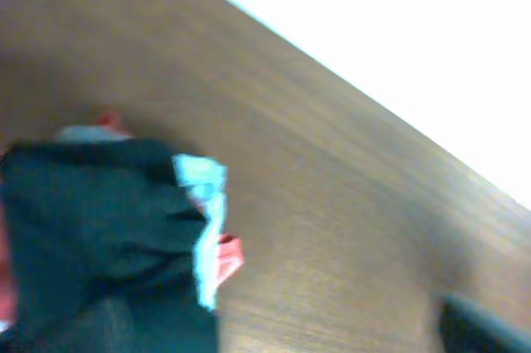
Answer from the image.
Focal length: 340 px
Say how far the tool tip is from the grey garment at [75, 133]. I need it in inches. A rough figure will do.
12

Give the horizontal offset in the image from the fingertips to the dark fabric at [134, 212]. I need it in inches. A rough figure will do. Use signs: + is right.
-4

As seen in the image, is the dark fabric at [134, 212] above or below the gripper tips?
above

